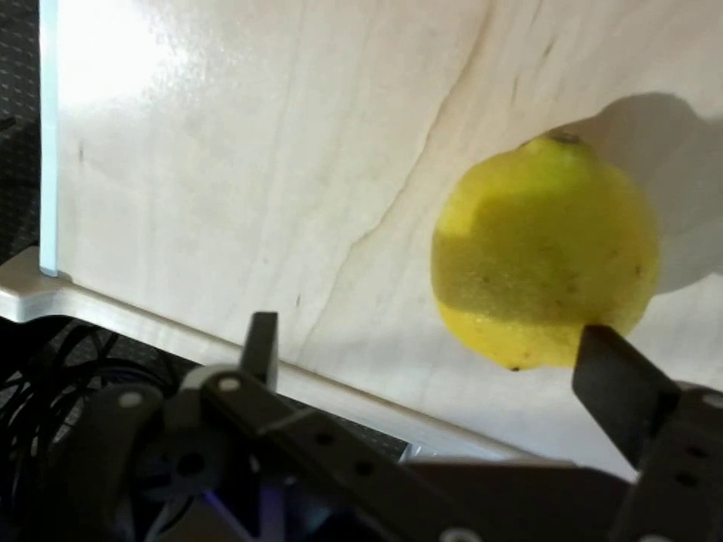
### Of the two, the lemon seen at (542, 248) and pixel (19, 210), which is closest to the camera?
the lemon seen at (542, 248)

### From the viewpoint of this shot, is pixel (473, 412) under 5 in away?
no

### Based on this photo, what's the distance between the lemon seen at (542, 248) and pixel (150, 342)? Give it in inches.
7.9 in

